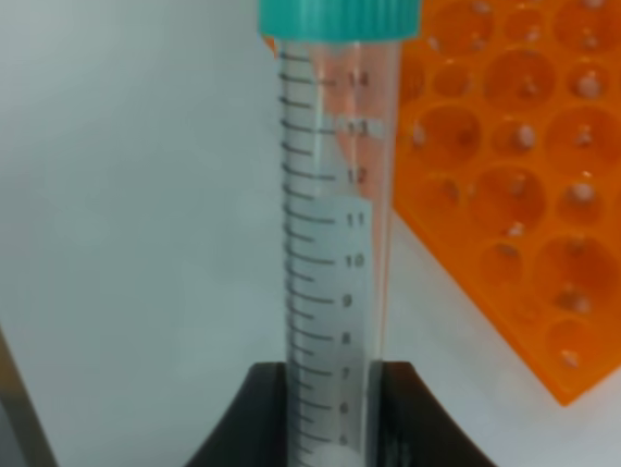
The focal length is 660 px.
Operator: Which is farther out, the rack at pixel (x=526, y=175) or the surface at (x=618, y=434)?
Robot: the rack at pixel (x=526, y=175)
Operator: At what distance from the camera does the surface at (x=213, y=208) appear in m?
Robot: 0.357 meters
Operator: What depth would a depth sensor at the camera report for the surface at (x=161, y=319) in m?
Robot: 0.346 meters
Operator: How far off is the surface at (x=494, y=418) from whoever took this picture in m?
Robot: 0.283 meters
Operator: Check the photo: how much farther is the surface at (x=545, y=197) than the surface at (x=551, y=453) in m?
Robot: 0.145 meters
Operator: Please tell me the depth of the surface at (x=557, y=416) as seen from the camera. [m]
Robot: 0.104 meters
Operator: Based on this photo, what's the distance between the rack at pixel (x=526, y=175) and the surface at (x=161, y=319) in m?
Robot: 0.196 meters
